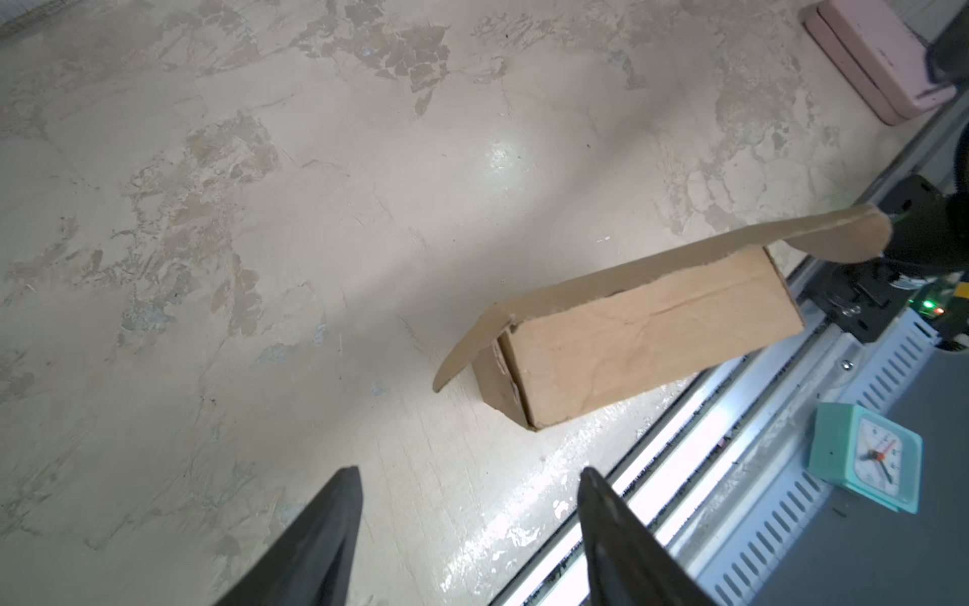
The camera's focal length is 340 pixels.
Only counting the approach direction, the clock near (x=864, y=456) is forward of the fingertip plane by thirteen centimetres.
The left-right offset of the clock near (x=864, y=456) with respect to the end effector is thirty-three centimetres to the right.
